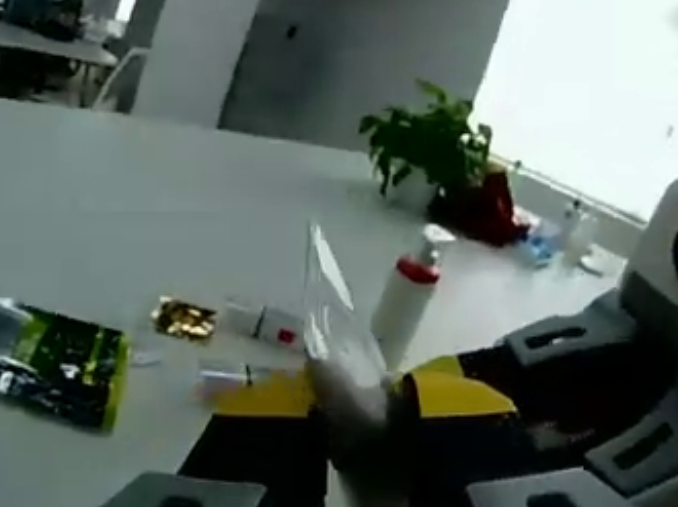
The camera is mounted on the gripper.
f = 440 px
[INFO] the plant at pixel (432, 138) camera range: 107.3 cm.
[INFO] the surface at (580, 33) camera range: 205.1 cm.
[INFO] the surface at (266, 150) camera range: 127.6 cm.
